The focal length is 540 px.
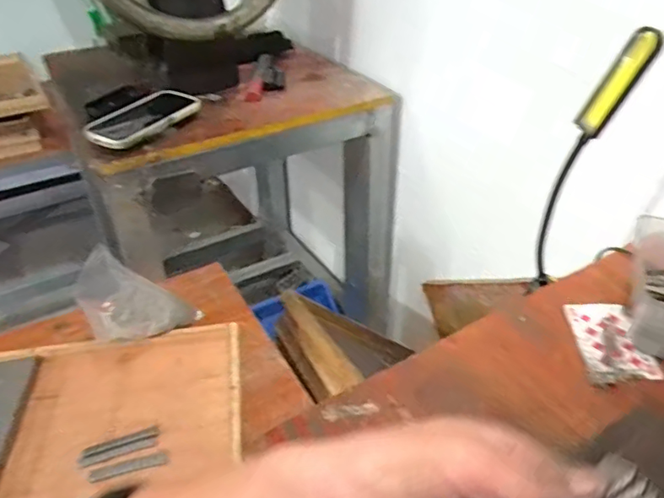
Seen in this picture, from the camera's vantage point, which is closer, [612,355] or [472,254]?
[612,355]

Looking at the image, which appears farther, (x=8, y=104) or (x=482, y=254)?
(x=8, y=104)

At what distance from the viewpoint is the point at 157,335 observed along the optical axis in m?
0.765

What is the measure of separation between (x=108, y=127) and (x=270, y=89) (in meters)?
0.283

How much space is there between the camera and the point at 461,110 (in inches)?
38.56

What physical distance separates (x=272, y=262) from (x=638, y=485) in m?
1.368

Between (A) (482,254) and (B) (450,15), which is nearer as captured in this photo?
(B) (450,15)

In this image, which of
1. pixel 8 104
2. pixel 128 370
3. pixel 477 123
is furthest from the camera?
pixel 8 104

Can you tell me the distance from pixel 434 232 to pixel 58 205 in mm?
1469

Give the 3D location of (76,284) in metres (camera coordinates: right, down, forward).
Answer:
(-0.713, 0.098, 1.531)

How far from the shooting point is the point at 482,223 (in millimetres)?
1086

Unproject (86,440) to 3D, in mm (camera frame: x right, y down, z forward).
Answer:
(-305, 238, 682)

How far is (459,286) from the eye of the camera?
0.975 m

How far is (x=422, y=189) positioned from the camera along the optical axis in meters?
1.082

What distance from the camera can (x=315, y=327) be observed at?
76.0 centimetres

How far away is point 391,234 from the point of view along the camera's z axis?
1144mm

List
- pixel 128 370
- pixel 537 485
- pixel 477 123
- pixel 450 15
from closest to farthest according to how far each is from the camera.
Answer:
pixel 537 485
pixel 128 370
pixel 450 15
pixel 477 123

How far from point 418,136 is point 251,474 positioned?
0.855 meters

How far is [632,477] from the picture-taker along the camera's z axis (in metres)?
0.199

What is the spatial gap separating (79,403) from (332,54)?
0.775 meters

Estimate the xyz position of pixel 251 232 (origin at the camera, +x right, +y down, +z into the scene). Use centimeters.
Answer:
(-25.1, -5.2, 170.5)

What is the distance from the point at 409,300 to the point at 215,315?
513mm

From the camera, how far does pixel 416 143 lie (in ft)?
3.359
